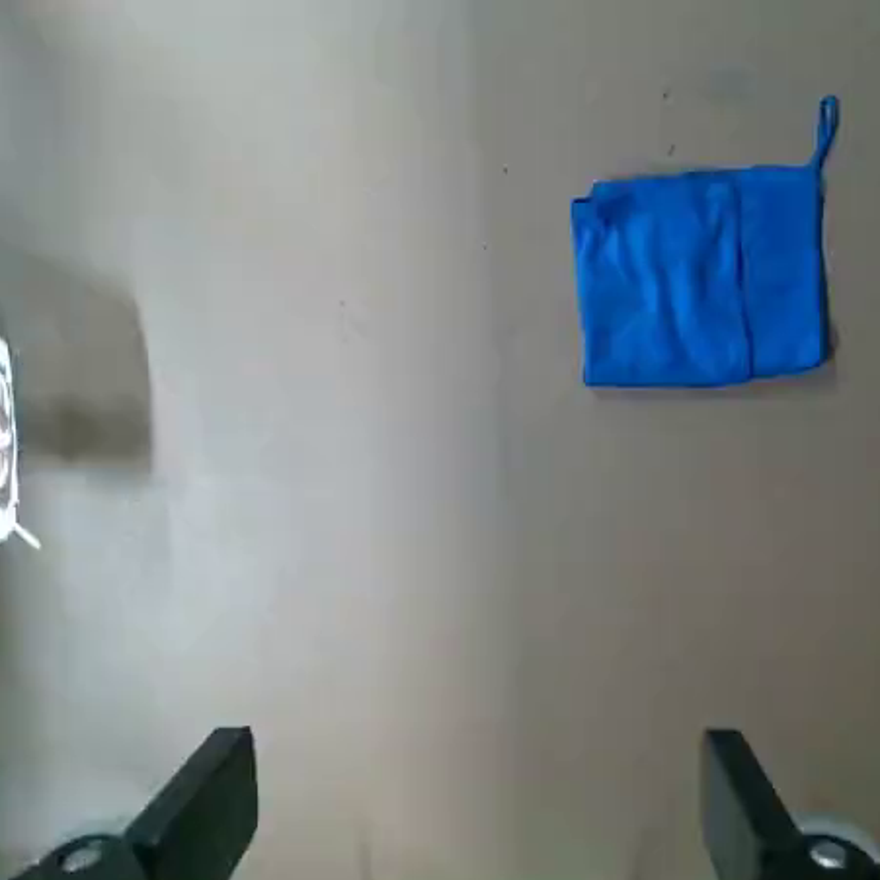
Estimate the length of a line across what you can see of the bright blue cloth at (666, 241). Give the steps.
Actual span ≈ 17.1 cm
Edges: (574, 241), (820, 241)
Apparent span = 820 - 574 = 246 px
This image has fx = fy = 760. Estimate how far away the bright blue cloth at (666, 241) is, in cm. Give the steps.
Distance from the camera = focal length × actual span / apparent span = 760 × 17.1 / 246 = 52.8 cm
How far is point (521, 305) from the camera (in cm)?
55.7
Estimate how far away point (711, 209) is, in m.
0.523
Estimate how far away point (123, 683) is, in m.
0.651
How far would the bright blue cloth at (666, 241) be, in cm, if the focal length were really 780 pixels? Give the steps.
Distance from the camera = focal length × actual span / apparent span = 780 × 17.1 / 246 = 54.2 cm
